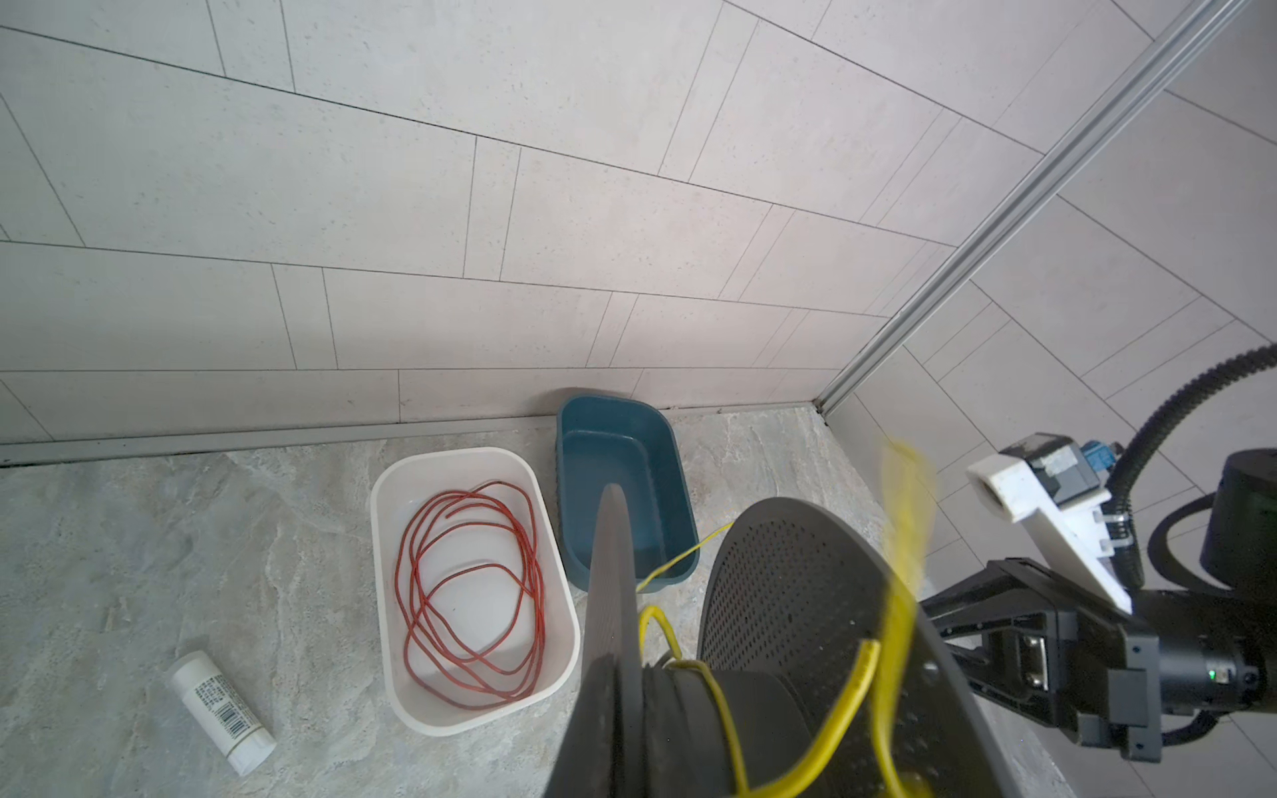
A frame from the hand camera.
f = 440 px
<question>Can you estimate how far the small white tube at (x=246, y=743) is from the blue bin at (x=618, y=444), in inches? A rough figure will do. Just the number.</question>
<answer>18</answer>
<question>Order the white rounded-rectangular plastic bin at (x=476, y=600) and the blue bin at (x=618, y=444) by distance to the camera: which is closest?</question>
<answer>white rounded-rectangular plastic bin</answer>
